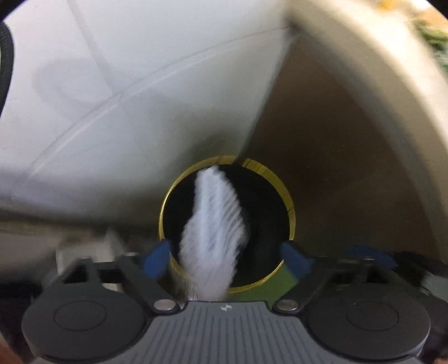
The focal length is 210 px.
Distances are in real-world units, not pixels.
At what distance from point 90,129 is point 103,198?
153 mm

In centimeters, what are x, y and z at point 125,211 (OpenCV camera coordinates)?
(-19.5, 3.5, 37.3)

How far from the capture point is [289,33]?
7.63 inches

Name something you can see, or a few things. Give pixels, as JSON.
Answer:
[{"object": "gold-rimmed black bin", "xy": [291, 212]}]

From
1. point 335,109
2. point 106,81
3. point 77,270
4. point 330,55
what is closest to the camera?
point 77,270

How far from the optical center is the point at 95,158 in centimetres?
19.5

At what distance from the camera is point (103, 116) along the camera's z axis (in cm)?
15.4

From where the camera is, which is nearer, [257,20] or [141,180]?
[257,20]

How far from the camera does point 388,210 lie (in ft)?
0.79

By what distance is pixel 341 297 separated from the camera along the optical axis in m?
0.06

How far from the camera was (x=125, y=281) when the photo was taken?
0.246 ft

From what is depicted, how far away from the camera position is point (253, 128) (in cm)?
43.8

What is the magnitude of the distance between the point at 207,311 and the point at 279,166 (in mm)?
459

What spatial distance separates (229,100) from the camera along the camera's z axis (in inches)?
10.73

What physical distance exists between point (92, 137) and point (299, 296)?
0.20m

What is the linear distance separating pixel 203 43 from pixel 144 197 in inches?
11.74

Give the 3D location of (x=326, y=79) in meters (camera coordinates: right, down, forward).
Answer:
(0.127, -0.144, 0.213)

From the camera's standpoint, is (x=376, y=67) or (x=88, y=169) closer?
(x=376, y=67)
